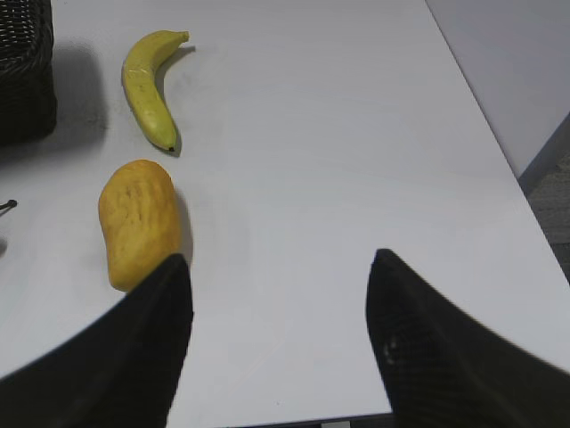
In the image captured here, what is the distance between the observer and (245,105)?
48.1 centimetres

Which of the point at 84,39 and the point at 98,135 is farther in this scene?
the point at 84,39

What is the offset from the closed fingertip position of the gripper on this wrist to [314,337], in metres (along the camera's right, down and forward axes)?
(0.022, 0.080, 0.211)

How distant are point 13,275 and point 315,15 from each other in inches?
18.24

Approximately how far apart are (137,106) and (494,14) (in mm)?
383

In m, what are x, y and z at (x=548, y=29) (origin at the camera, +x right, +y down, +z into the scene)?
(0.233, -0.150, 0.393)

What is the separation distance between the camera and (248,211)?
398 millimetres

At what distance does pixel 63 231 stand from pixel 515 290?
1.258 feet

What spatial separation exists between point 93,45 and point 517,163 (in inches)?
19.65

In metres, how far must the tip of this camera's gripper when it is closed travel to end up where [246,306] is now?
0.23

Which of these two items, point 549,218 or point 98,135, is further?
point 549,218

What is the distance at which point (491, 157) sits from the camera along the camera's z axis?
446mm

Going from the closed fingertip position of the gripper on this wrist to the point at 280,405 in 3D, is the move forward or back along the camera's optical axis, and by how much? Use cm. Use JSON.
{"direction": "forward", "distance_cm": 18.3}

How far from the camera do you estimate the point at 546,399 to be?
0.194 ft

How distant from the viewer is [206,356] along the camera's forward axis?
1.057 feet

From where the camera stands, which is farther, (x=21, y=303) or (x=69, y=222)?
(x=69, y=222)

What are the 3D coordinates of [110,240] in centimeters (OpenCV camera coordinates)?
(-13.3, 3.2, 33.1)

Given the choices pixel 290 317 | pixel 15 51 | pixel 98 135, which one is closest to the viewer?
pixel 290 317

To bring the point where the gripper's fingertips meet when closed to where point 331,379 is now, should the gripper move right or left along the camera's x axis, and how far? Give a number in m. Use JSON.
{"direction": "right", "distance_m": 0.033}

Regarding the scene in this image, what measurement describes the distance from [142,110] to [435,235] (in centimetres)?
30.1

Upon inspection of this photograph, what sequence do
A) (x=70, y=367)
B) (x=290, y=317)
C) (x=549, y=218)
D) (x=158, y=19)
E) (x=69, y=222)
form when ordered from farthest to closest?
(x=549, y=218)
(x=158, y=19)
(x=69, y=222)
(x=290, y=317)
(x=70, y=367)

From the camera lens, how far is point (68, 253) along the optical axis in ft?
1.21

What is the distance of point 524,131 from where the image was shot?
0.43 metres

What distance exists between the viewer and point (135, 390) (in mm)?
79

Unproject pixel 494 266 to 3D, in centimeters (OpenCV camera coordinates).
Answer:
(17.6, 5.8, 37.3)

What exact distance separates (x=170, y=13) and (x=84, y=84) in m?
0.16

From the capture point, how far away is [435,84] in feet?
1.68
